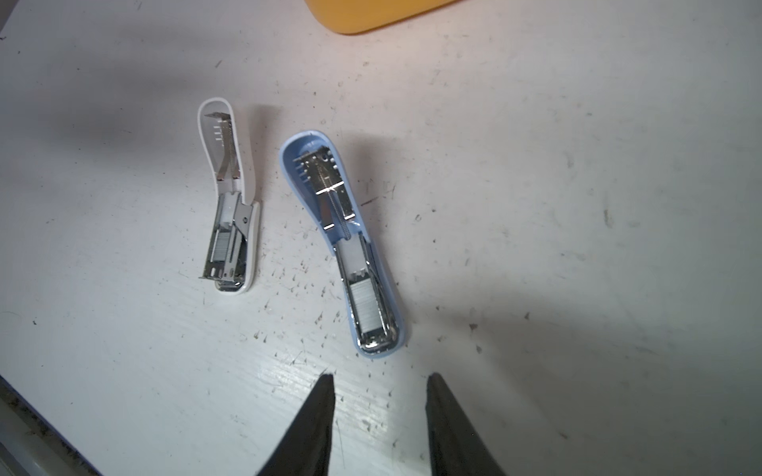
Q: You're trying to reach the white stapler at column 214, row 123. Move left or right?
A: Left.
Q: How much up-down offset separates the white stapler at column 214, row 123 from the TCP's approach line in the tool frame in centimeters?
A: Up: 7.0 cm.
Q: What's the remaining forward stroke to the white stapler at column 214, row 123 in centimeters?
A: 11.6 cm.
